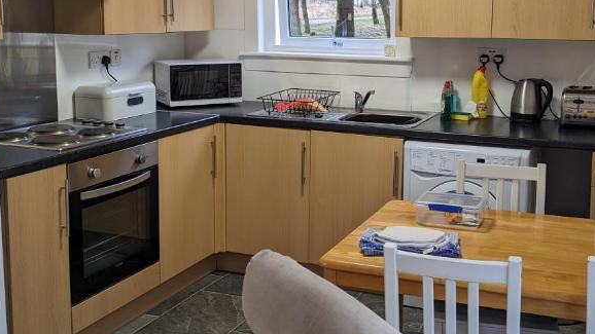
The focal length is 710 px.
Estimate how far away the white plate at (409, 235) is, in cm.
225.8
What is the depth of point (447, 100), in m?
4.016
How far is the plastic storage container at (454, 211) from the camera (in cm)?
251.2
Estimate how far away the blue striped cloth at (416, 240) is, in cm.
219.5
